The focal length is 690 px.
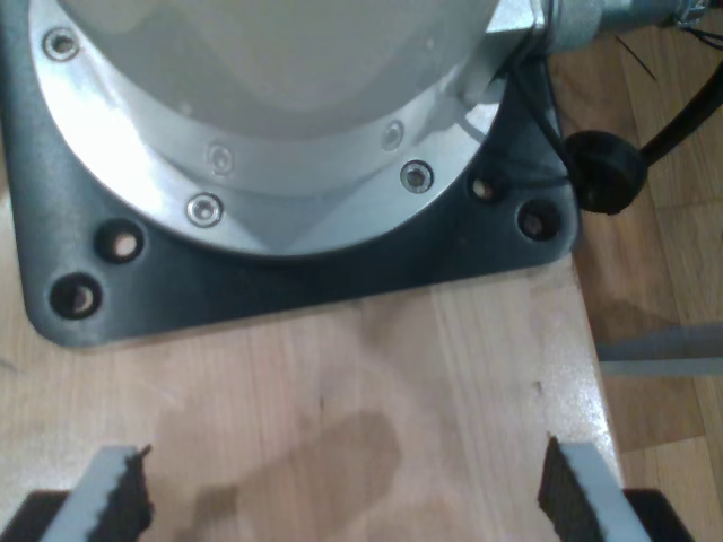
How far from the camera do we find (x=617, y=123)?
103.8cm

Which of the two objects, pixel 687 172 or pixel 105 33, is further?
pixel 687 172

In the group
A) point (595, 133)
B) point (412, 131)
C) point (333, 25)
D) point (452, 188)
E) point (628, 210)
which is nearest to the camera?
point (333, 25)

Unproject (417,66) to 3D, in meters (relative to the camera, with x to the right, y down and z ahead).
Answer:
(0.007, -0.026, 0.087)

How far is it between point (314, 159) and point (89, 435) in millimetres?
107

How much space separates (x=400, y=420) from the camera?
18.8cm

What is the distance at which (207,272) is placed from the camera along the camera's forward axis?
6.67 inches

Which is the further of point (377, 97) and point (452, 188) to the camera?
point (452, 188)

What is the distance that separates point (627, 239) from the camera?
1.002 meters

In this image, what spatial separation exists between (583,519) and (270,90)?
3.09 inches

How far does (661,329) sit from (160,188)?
96.2cm

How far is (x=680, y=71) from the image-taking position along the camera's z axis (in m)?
1.058

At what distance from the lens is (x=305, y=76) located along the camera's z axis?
3.28 inches

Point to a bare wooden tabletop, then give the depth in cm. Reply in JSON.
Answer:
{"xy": [340, 374], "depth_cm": 18.7}

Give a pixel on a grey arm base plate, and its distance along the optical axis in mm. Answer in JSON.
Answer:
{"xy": [284, 271], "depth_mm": 167}

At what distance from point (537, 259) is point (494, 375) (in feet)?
0.114

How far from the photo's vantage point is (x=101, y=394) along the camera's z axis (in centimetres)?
17.8

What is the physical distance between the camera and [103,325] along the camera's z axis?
174mm

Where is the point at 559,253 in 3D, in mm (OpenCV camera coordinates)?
(56, -6, 195)
